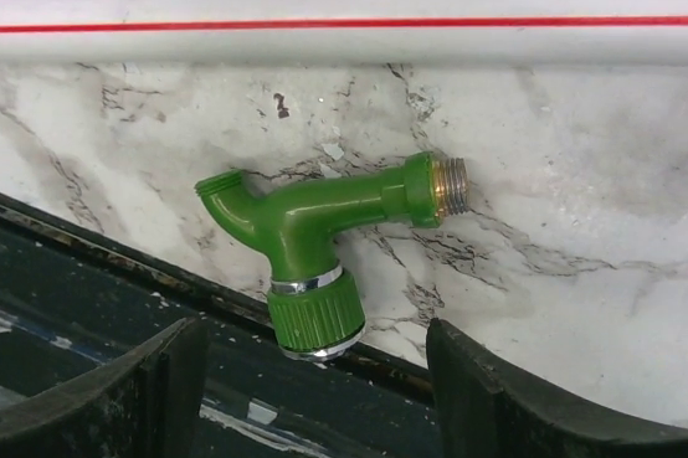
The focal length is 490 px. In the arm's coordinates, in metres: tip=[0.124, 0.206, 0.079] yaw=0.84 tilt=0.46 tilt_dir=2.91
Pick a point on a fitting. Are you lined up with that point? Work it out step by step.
Fitting: pixel (289, 225)
Spot straight below the gripper: (359, 242)
Offset right in the image ≈ -0.022 m
Offset up in the image ≈ 0.016 m
Image right, in the arm's axes = (cos(yaw), sin(yaw)) = (cos(0.84), sin(0.84)) = (0.667, 0.745)
Image up, in the arm's axes = (-sin(yaw), cos(yaw)) = (-0.745, 0.667)
Move = offset right · image right + offset up · image up = -0.022 · (0.667, 0.745) + 0.016 · (-0.745, 0.667) = (-0.027, -0.006) m
Target = tip + move = (0.124, 0.206) + (-0.027, -0.006) = (0.097, 0.200) m
Distance to move = √((-0.027)² + (-0.006)²) = 0.028 m
Lined up (within 0.02 m)? 0.028 ≥ 0.02, so no
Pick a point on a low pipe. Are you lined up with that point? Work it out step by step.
Low pipe: pixel (591, 16)
Spot straight below the gripper: (359, 242)
Offset right in the image ≈ 0.070 m
Offset up in the image ≈ 0.085 m
Image right, in the arm's axes = (cos(yaw), sin(yaw)) = (cos(0.84), sin(0.84)) = (0.667, 0.745)
Image up, in the arm's axes = (-sin(yaw), cos(yaw)) = (-0.745, 0.667)
Move = offset right · image right + offset up · image up = 0.070 · (0.667, 0.745) + 0.085 · (-0.745, 0.667) = (-0.017, 0.109) m
Target = tip + move = (0.124, 0.206) + (-0.017, 0.109) = (0.107, 0.315) m
Distance to move = √((-0.017)² + 0.109²) = 0.110 m
Lined up (within 0.02 m)? 0.110 ≥ 0.02, so no
